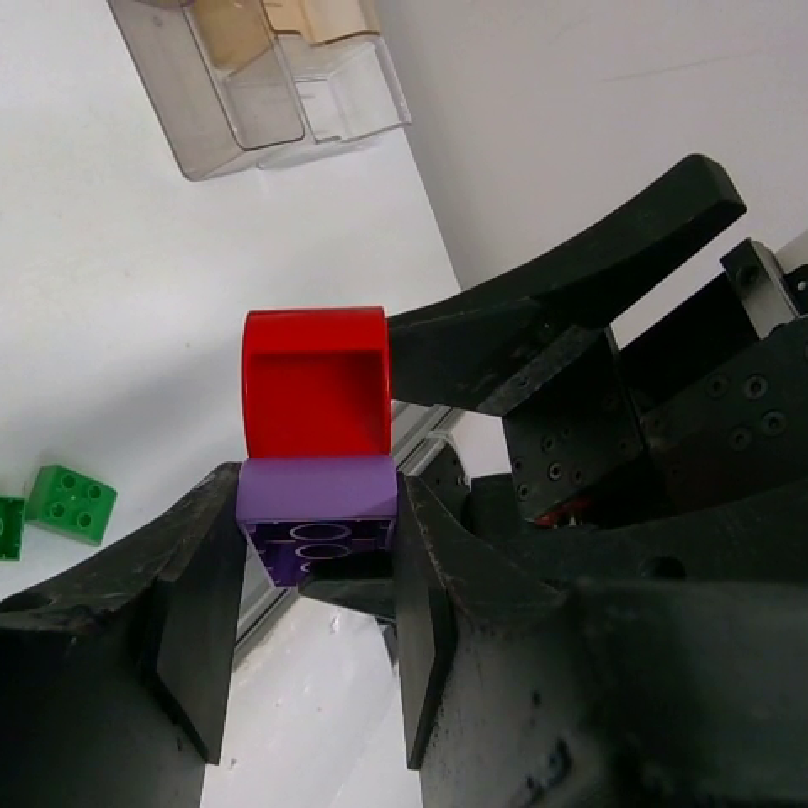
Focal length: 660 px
If the small green brick located at (69, 504) slid into the purple brick located at (305, 509), which way would the purple brick located at (305, 509) get knocked from the camera's view, left or right?
=> right
If the small green brick located at (69, 504) and the purple brick located at (305, 509) were swept leftward together in the camera's view, which of the purple brick located at (305, 509) or the small green brick located at (69, 504) would be at the back, liable to be bumped from behind?
=> the purple brick
